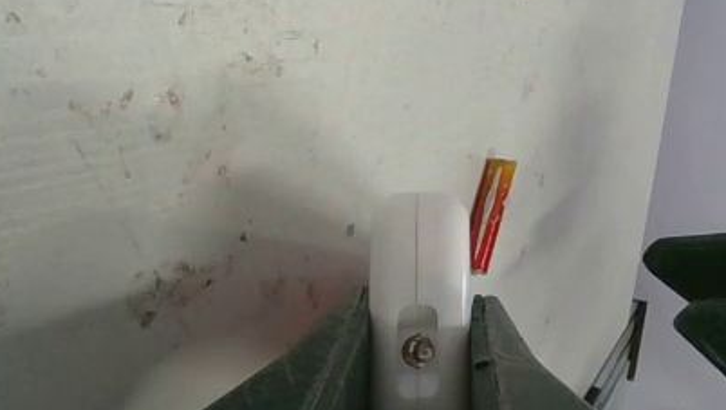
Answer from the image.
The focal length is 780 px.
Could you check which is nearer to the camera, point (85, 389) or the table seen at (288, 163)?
Point (85, 389)
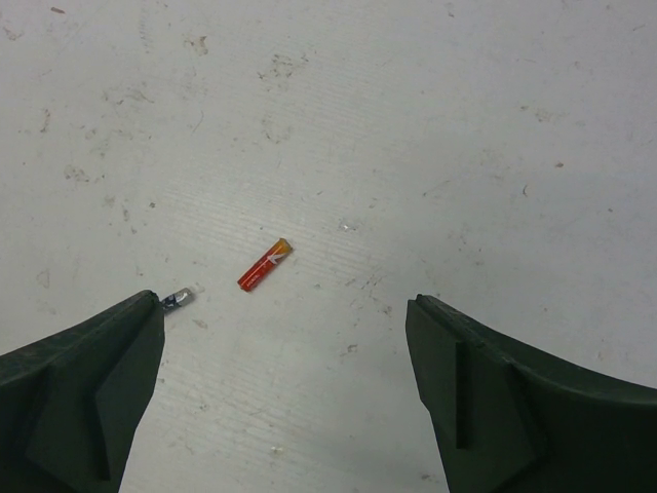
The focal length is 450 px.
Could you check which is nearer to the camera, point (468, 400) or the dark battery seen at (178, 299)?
Point (468, 400)
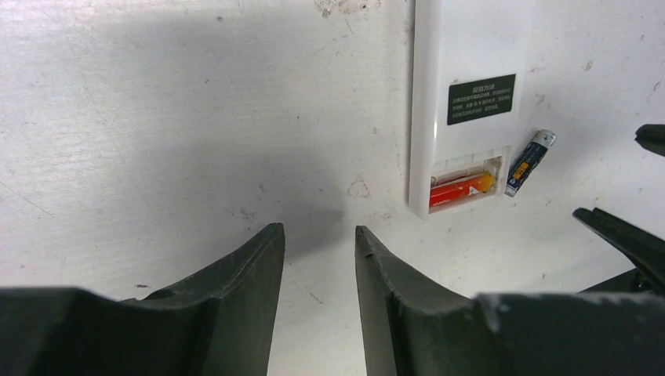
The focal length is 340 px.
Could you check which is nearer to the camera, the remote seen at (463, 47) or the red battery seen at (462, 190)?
The remote
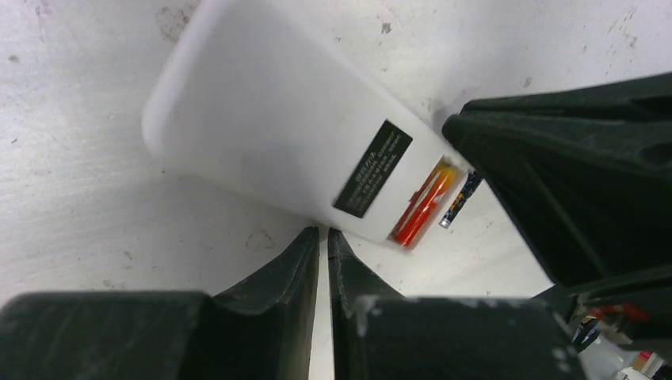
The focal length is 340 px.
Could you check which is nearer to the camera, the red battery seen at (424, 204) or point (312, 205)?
Point (312, 205)
